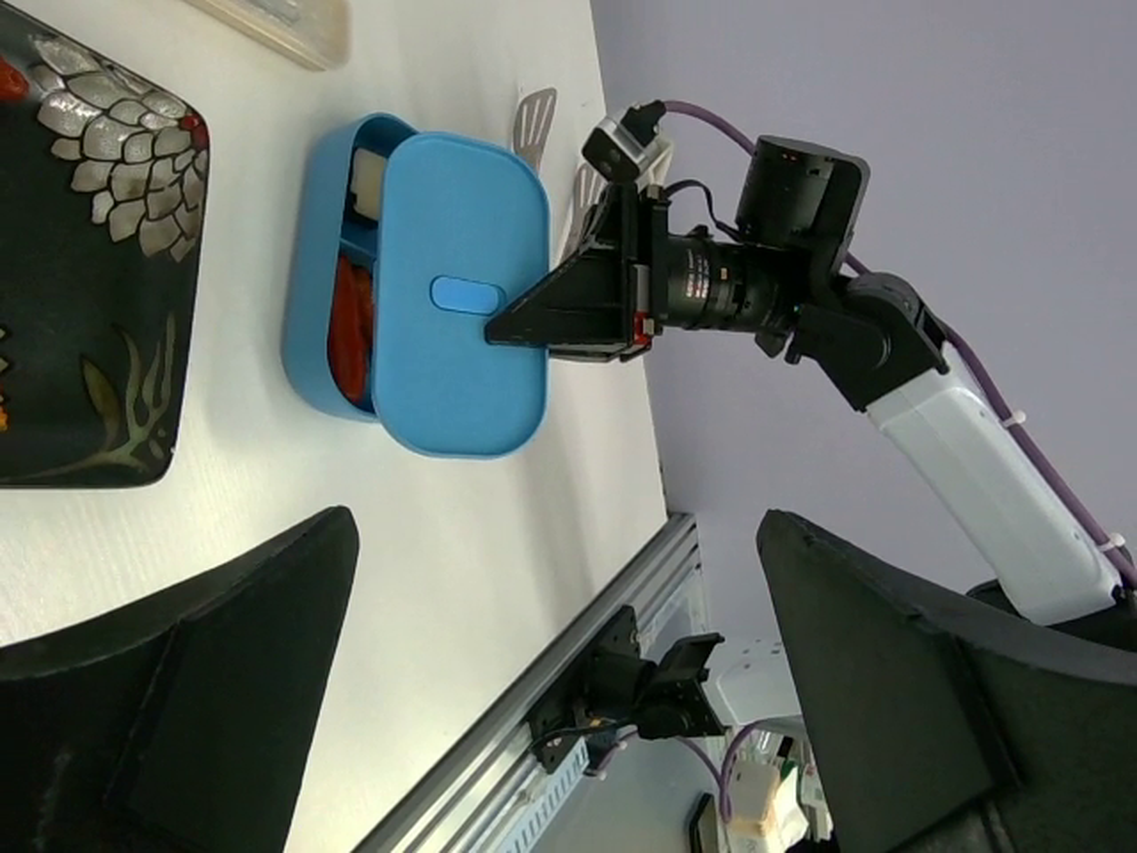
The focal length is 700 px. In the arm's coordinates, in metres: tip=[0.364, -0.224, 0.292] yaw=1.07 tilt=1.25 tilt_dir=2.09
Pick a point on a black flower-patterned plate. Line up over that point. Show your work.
Black flower-patterned plate: pixel (103, 155)
Where the gripper would land: (15, 496)
Offset right in the image ≈ 0.019 m
Offset up in the image ≈ 0.157 m
Image right, in the arm's axes = (cos(yaw), sin(yaw)) = (cos(1.07), sin(1.07)) = (0.480, 0.877)
Image up, in the arm's axes = (-sin(yaw), cos(yaw)) = (-0.877, 0.480)
Move = offset right × image right + offset up × image up = 0.019 × (0.480, 0.877) + 0.157 × (-0.877, 0.480) = (-0.129, 0.092) m
Goal = tip + move = (0.364, -0.224) + (-0.129, 0.092) = (0.235, -0.132) m
Length of the move = √((-0.129)² + 0.092²) = 0.158 m
Lined up already (within 0.02 m)? 0.158 ≥ 0.02, so no
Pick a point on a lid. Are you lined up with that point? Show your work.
Lid: pixel (464, 226)
Where the gripper would land: (15, 496)
Offset right in the image ≈ 0.172 m
Offset up in the image ≈ 0.157 m
Image right, in the arm's axes = (cos(yaw), sin(yaw)) = (cos(1.07), sin(1.07)) = (0.480, 0.877)
Image up, in the arm's axes = (-sin(yaw), cos(yaw)) = (-0.877, 0.480)
Move = offset right × image right + offset up × image up = 0.172 × (0.480, 0.877) + 0.157 × (-0.877, 0.480) = (-0.055, 0.226) m
Goal = tip + move = (0.364, -0.224) + (-0.055, 0.226) = (0.309, 0.002) m
Length of the move = √((-0.055)² + 0.226²) = 0.233 m
Lined up (within 0.02 m)? 0.233 ≥ 0.02, so no
